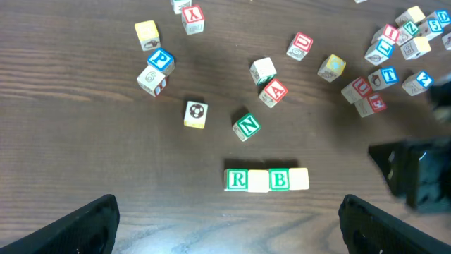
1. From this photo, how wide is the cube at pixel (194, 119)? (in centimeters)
2.9 centimeters.
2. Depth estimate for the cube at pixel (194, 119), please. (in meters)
0.326 meters.
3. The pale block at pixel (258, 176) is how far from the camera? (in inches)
12.7 inches.
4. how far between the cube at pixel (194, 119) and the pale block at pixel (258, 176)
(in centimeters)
12.0 centimeters.
